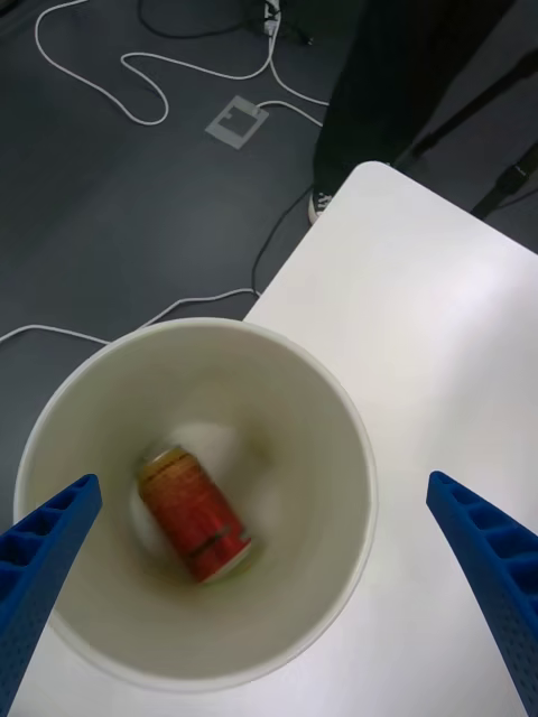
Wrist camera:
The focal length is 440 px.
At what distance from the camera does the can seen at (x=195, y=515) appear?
35.3 cm.

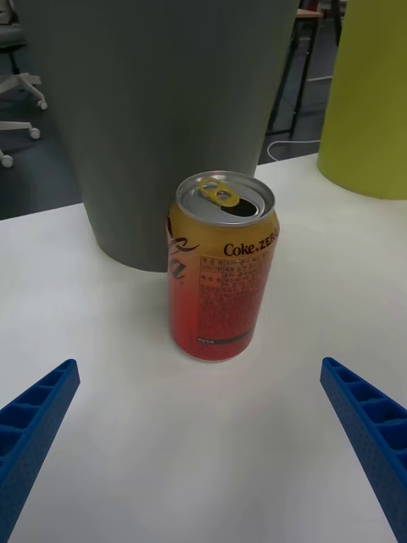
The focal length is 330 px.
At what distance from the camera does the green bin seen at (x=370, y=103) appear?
37.0 cm.

